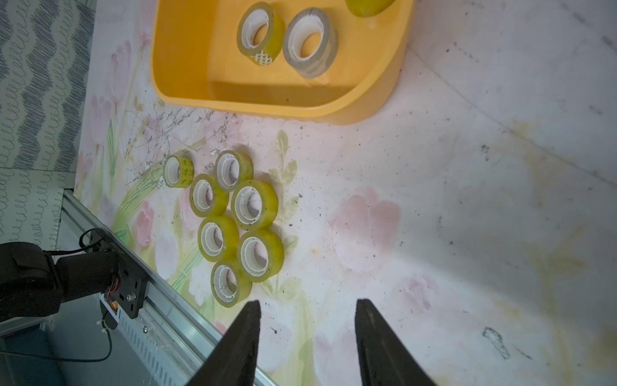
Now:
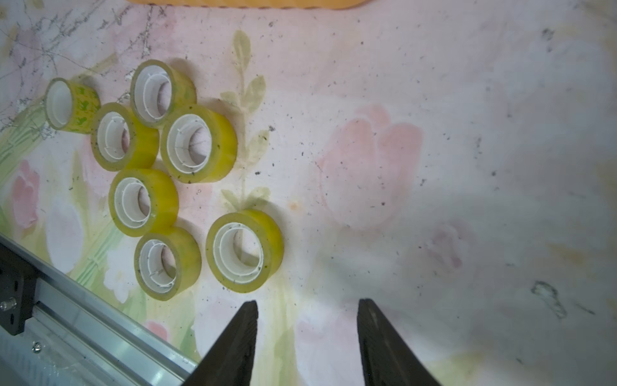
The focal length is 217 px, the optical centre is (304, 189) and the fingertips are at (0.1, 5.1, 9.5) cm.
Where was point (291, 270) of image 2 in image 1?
[311, 296]
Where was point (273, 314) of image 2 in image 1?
[299, 327]
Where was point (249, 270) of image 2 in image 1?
[283, 293]
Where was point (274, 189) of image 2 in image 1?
[301, 237]
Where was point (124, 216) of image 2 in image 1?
[206, 247]
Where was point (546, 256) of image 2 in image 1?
[492, 309]
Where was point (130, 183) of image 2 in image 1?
[210, 225]
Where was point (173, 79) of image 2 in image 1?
[240, 162]
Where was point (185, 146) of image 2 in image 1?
[245, 203]
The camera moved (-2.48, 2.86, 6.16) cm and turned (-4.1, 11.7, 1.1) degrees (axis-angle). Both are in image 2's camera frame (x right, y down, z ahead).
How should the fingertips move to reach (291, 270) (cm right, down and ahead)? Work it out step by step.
In image 1: (311, 296)
Lens distortion: small
With the camera's turn undone = (311, 296) rotated by (4.1, -11.7, -1.1) degrees = (269, 279)
Shift in x = 269 - 291 = -22 px
Pixels from centre = 269 - 304 = -35 px
Depth = (focal length * move right - pixels from centre * move ahead) / shift = (217 * (-2.48) - (-35) * 6.16) / (-22) = (-538.16 - (-215.6)) / (-22) = -322.56 / (-22) = 14.7 cm
Right of the camera ~ -0.9 cm
Down from the camera ~ 5.0 cm
From the fingertips = (right, down, depth) - fingertips = (-0.9, 5.0, 14.7) - (0.1, 5.1, 9.5) = (-1.0, -0.1, 5.2) cm
Would the fingertips close on that exact spot? no
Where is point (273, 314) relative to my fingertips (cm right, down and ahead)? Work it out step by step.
In image 1: (299, 327)
Lens distortion: small
With the camera's turn undone = (299, 327) rotated by (4.1, -11.7, -1.1) degrees = (257, 310)
Shift in x = 257 - 273 = -16 px
Pixels from centre = 257 - 304 = -47 px
Depth = (focal length * move right - pixels from centre * move ahead) / shift = (217 * (-2.48) - (-47) * 6.16) / (-16) = (-538.16 - (-289.52)) / (-16) = -248.64 / (-16) = 15.5 cm
Right of the camera ~ -2.2 cm
Down from the camera ~ 8.3 cm
From the fingertips = (right, down, depth) - fingertips = (-2.2, 8.3, 15.5) - (0.1, 5.1, 9.5) = (-2.3, 3.2, 6.0) cm
Would the fingertips close on that exact spot? no
